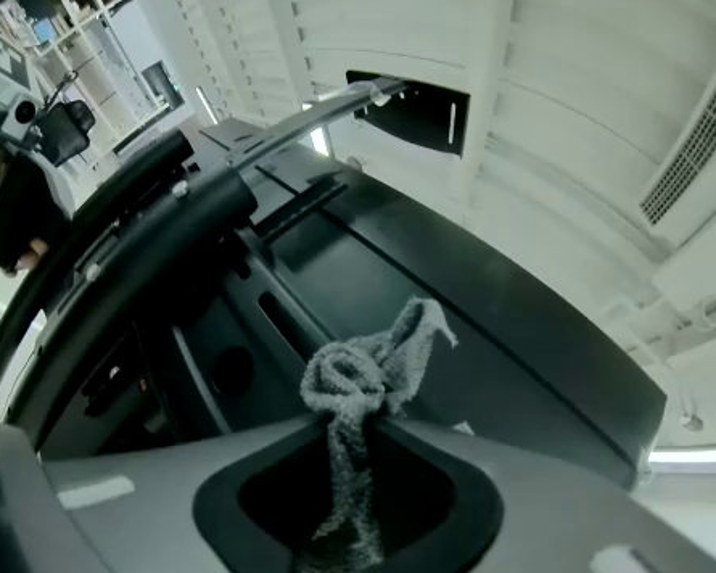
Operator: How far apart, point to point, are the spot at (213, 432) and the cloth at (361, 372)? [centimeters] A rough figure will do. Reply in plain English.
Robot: From the spot at (213, 432) to the cloth at (361, 372) it is 10 cm.
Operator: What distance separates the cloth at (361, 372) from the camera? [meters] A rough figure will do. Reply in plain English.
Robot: The distance from the camera to the cloth at (361, 372) is 0.10 m.
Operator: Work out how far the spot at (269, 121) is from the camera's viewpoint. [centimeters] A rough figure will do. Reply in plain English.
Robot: The range from the camera to the spot at (269, 121) is 302 cm.
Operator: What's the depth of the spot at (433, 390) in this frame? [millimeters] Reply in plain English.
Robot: From the lens, the spot at (433, 390) is about 195 mm away.
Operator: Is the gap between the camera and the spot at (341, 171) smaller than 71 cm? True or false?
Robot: true
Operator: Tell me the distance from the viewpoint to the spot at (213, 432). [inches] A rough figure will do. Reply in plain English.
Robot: The range from the camera to the spot at (213, 432) is 5 in.
